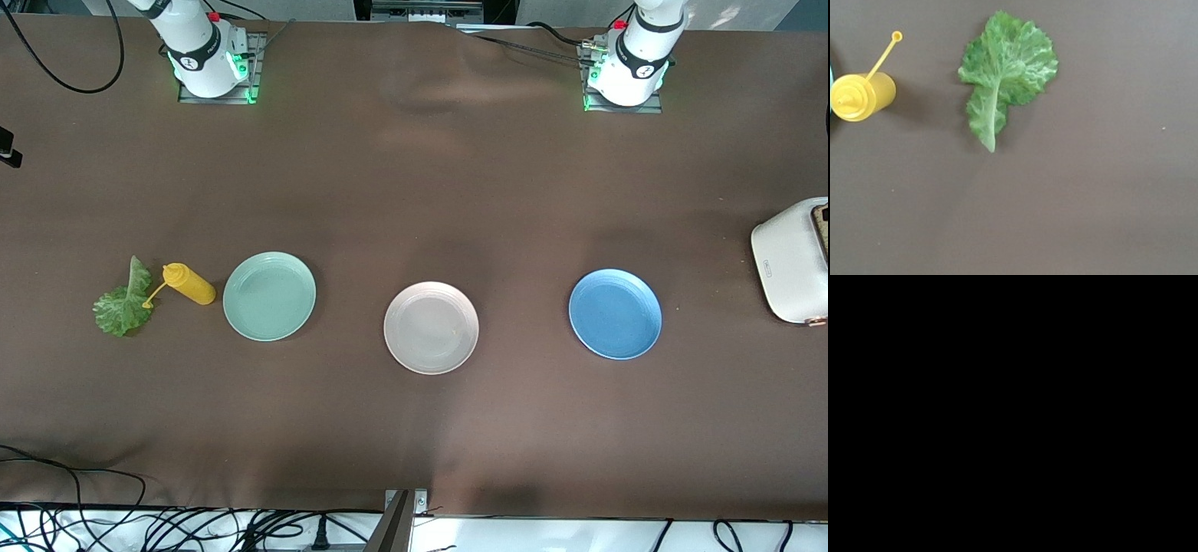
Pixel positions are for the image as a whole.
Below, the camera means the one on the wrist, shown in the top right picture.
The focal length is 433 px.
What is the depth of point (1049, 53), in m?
0.56
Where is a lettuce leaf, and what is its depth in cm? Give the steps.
Position in the image: (1004, 73)
Opposite edges: (966, 114), (1038, 27)
Size in pixels = √((1038 − 966)² + (114 − 27)²) = 113 px
Physical size ≈ 14.3 cm
Distance from the camera = focal length × physical size / size in pixels = 433 × 14.3 / 113 = 54.8 cm
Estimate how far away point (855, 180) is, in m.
0.60
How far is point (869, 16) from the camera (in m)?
0.56
